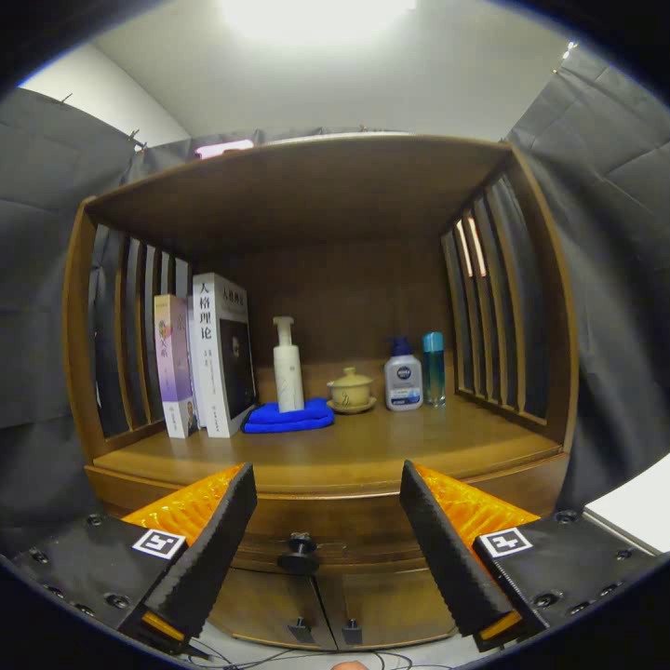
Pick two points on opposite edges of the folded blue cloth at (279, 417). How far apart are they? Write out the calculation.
Physical span ≈ 13.0 cm
Edges: (245, 422), (332, 411)
Span in pixels = √((332 - 245)² + (422 - 411)²) = 88 px
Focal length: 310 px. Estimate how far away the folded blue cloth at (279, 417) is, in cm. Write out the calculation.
Distance = focal length × physical span / span in pixels = 310 × 13.0 / 88 = 45.8 cm
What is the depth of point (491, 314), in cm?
40.4
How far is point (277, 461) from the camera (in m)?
0.314
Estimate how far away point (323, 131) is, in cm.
122.1
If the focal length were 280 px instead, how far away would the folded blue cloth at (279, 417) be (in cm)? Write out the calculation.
Distance = focal length × physical span / span in pixels = 280 × 13.0 / 88 = 41.4 cm
